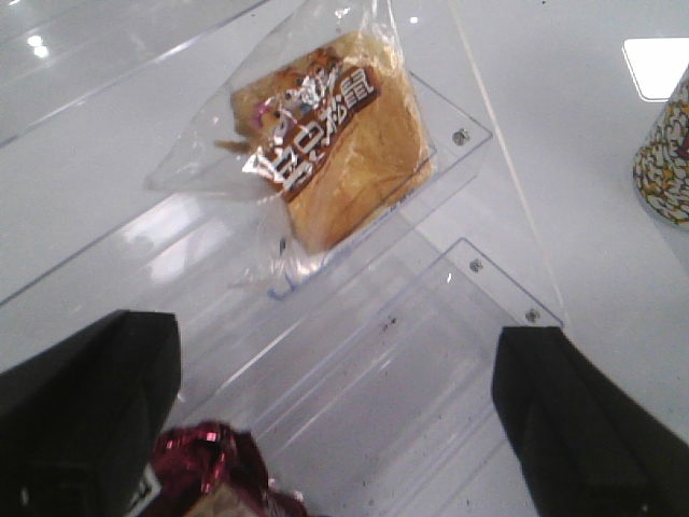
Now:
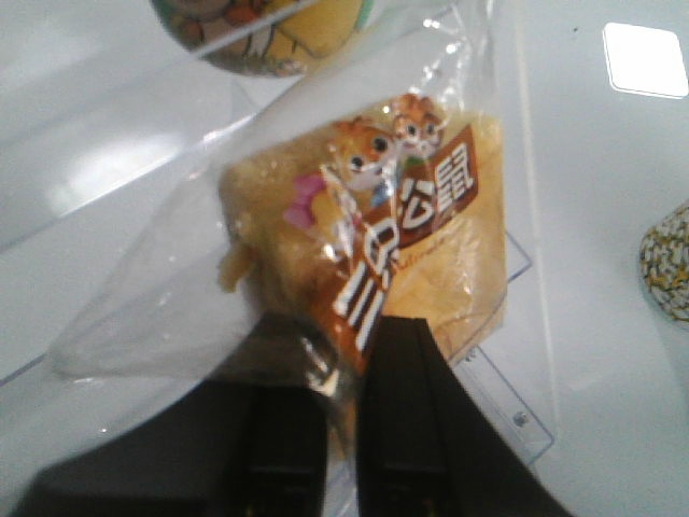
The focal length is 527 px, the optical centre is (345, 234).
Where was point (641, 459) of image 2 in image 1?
[661, 348]
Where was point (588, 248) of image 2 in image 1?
[582, 174]
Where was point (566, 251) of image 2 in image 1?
[562, 180]
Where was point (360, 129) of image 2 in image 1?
moved
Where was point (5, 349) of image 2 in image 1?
[81, 313]
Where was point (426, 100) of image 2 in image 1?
moved
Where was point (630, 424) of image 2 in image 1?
[645, 319]
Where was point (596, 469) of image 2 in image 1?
[617, 360]
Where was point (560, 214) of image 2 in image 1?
[552, 150]
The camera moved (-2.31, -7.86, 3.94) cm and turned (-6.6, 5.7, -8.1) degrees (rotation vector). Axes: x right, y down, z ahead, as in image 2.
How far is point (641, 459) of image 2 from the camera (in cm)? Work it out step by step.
In image 1: (661, 348)
Lens distortion: small
Corrected for the turn = (661, 348) rotated by (6.6, -5.7, 8.1) degrees = (574, 318)
Parallax in y = 318 − 459 = -141 px
Pixels from centre = 318 − 234 = 84 px
Depth = (focal length × move down − pixels from centre × move ahead) / parallax = (527 × (-7.86) − 84 × 3.94) / (-141) = (-4142.22 − 330.96) / (-141) = -4473.18 / (-141) = 31.7 cm
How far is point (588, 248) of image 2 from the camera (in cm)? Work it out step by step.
In image 1: (582, 174)
Lens distortion: small
Corrected for the turn = (582, 174) rotated by (6.6, -5.7, 8.1) degrees = (535, 145)
Parallax in y = 145 − 248 = -103 px
Pixels from centre = 145 − 234 = -89 px
Depth = (focal length × move down − pixels from centre × move ahead) / parallax = (527 × (-7.86) − (-89) × 3.94) / (-103) = (-4142.22 − (-350.66)) / (-103) = -3791.56 / (-103) = 36.8 cm
